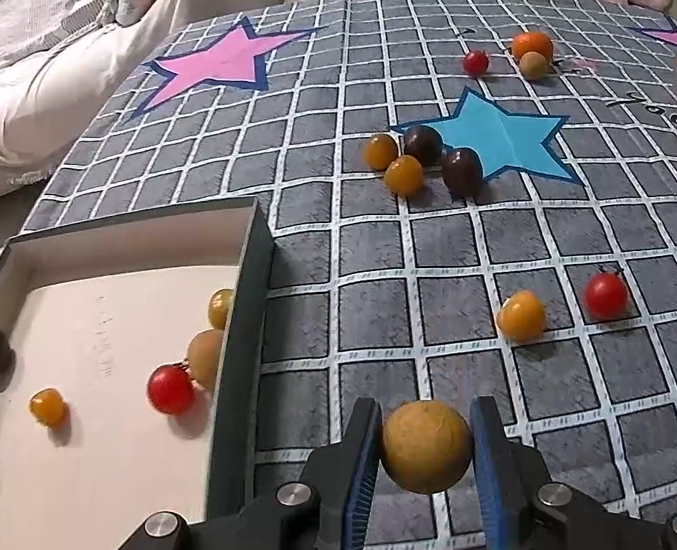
Say which is more distant from the camera: point (650, 21) or point (107, 438). Reply in plain English.

Point (650, 21) is further away.

Say which is more distant from the camera: point (582, 477) or point (653, 281). Reply in plain English.

Point (653, 281) is further away.

Say which is more distant from the camera: point (262, 488) or point (362, 313). Reply in plain English.

Point (362, 313) is further away.

Find the depth of point (651, 373). In inches, please. Reply in plain English.

Roughly 6.4 inches from the viewpoint.

How far are point (262, 488) and point (107, 438) from each other in inches? Reply in plain English.

About 3.4 inches apart.

